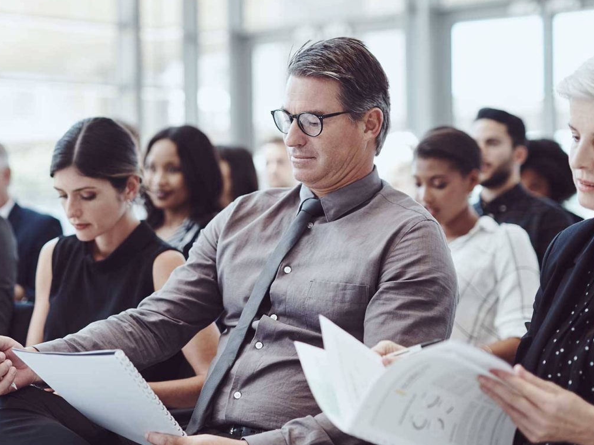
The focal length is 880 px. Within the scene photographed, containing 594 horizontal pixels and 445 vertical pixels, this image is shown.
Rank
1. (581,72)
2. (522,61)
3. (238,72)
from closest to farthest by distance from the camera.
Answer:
(581,72) → (522,61) → (238,72)

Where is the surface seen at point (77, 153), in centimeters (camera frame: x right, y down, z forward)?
(-63, -20, 250)

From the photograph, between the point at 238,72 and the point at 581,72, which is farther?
the point at 238,72

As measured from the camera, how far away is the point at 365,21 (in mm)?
8967

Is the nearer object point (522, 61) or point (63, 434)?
point (63, 434)

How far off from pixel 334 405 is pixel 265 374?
0.48 metres

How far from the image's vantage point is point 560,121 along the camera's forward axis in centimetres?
790

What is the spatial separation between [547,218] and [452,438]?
2482 mm

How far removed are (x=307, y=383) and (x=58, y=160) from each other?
3.59 feet

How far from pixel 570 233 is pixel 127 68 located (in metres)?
7.28

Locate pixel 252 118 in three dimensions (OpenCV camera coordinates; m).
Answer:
(-0.50, -1.16, 9.72)

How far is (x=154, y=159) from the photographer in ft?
12.0

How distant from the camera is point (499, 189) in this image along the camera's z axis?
4081 millimetres

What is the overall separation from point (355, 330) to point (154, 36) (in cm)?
738

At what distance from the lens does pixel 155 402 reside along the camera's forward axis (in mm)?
1647

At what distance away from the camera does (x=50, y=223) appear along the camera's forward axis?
4.21m

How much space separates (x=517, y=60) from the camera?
812cm

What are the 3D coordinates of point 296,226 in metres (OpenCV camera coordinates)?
(0.00, 0.01, 2.02)

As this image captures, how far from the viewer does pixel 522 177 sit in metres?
4.62

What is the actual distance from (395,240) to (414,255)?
0.06m

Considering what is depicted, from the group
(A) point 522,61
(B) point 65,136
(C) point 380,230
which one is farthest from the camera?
(A) point 522,61

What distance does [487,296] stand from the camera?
2919 mm
